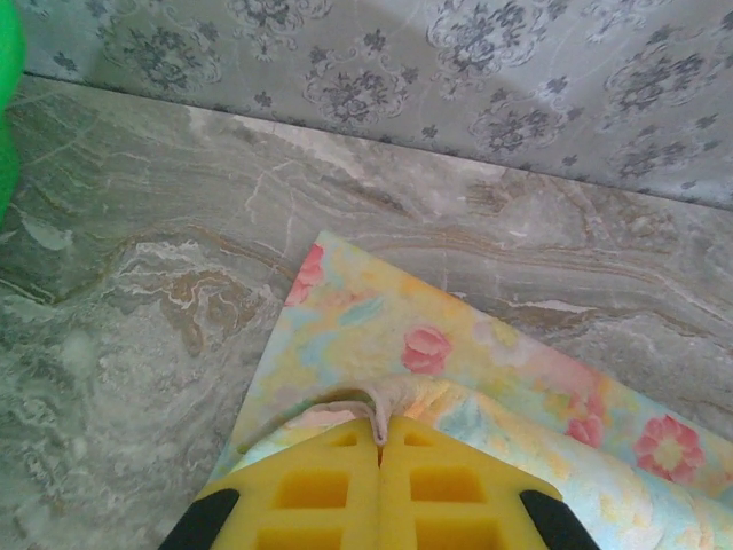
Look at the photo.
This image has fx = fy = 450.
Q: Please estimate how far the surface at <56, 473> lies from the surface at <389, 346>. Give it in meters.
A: ~0.181 m
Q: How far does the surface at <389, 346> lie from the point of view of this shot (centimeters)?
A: ~27.5 cm
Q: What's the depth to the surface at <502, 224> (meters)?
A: ~0.327 m
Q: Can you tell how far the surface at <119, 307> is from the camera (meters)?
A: ~0.243 m
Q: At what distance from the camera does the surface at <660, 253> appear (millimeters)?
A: ~357 mm
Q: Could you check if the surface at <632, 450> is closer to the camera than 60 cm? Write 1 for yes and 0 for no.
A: 1
